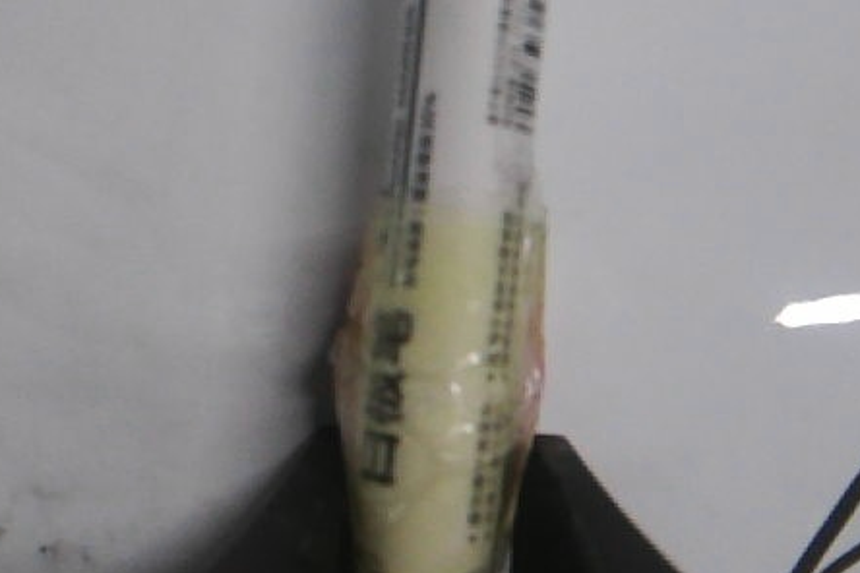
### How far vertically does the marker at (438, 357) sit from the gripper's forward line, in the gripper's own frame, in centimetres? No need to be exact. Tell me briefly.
Roughly 3cm up.

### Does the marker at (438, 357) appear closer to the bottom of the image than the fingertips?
No.

